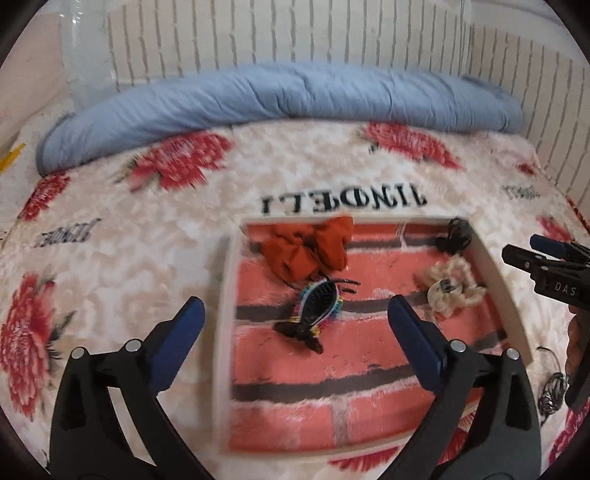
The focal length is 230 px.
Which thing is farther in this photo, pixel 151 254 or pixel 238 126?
pixel 238 126

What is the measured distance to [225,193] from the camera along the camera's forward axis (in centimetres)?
34.3

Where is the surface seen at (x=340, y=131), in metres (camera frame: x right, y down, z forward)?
(0.116, -0.261, 0.528)

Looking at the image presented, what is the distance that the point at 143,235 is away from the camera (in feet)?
0.907

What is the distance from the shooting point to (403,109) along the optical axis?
556 mm

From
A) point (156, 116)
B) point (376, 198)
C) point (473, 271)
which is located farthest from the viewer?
point (156, 116)

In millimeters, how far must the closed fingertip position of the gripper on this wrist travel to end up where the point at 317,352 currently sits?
80

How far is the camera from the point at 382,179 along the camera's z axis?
0.372 meters

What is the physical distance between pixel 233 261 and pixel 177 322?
144mm

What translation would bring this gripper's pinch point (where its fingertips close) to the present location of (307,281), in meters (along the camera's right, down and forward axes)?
(0.012, 0.010, 0.089)

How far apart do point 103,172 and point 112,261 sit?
0.370 metres

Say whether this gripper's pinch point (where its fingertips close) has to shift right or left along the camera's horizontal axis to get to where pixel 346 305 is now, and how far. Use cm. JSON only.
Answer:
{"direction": "right", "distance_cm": 5.2}

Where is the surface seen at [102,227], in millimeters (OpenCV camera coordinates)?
(-333, -14, 289)

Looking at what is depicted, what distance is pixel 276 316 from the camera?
0.208 meters

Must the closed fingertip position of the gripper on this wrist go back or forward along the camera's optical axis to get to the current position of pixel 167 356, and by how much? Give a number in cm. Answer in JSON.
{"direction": "back", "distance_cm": 6.2}

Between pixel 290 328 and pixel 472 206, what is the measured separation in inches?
15.17

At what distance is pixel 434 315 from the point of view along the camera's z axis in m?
0.205

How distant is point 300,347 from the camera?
7.35 inches

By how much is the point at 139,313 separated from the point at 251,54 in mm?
988

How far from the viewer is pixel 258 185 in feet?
1.173

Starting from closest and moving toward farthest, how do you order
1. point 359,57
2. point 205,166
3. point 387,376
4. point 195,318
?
point 195,318 < point 387,376 < point 205,166 < point 359,57

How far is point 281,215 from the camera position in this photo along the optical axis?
259 mm

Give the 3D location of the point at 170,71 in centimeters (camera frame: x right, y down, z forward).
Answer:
(-53.7, -70.4, 68.0)

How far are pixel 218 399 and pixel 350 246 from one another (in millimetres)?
216

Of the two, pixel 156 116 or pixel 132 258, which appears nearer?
pixel 132 258

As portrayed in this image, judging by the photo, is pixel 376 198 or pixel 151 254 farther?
pixel 376 198

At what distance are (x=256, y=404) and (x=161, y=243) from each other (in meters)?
0.227
